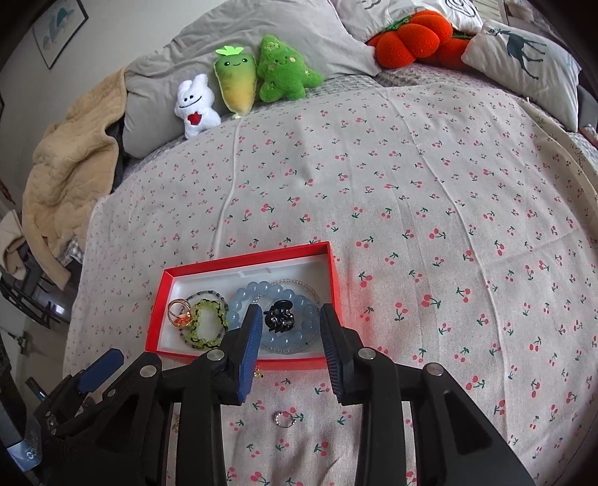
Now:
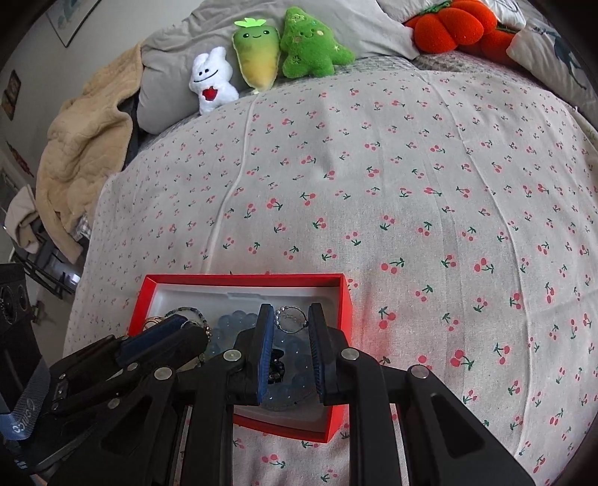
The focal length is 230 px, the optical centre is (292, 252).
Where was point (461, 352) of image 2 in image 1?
[428, 296]
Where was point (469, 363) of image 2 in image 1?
[437, 302]
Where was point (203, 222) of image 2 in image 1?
[205, 229]
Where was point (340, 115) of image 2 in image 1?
[314, 134]
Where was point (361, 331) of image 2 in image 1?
[348, 292]
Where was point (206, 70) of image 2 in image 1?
[191, 96]
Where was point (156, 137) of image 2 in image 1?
[141, 161]
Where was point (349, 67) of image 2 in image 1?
[318, 89]
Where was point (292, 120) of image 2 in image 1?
[274, 140]
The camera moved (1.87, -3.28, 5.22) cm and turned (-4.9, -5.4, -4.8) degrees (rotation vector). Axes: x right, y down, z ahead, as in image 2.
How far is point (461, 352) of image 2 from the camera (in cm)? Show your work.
In image 1: (428, 296)
Lens distortion: too large to triangulate
Depth by eye ≈ 11.3 cm
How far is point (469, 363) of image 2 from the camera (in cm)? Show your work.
In image 1: (437, 302)
Lens distortion: too large to triangulate
Depth by eye ≈ 10.6 cm
